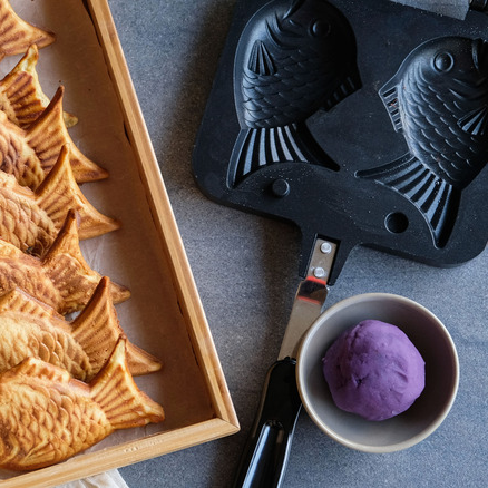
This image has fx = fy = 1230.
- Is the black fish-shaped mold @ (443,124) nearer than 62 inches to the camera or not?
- Yes.
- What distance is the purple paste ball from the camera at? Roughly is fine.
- 30 inches.
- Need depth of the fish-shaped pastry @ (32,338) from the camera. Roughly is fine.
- 29 inches.
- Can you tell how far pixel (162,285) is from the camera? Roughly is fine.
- 32 inches.
